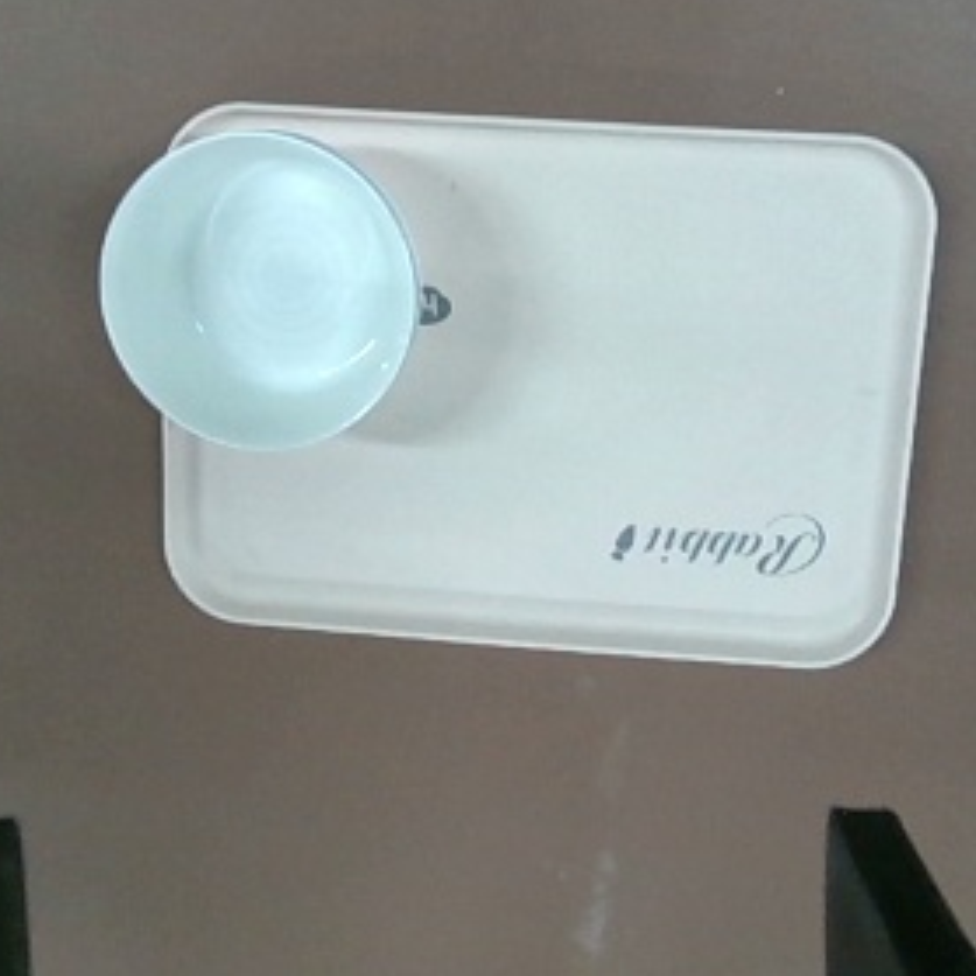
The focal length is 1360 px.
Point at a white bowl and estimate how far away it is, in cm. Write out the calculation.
Location: (264, 285)
Opposite edges: (103, 292), (418, 292)
Span in pixels = 418 - 103 = 315 px
Real span ~ 12.1 cm
Distance from the camera = focal length * real span / span in pixels = 1360 * 12.1 / 315 = 52.2 cm
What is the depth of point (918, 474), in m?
0.556
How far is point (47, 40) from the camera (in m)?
0.551
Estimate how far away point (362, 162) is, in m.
0.547
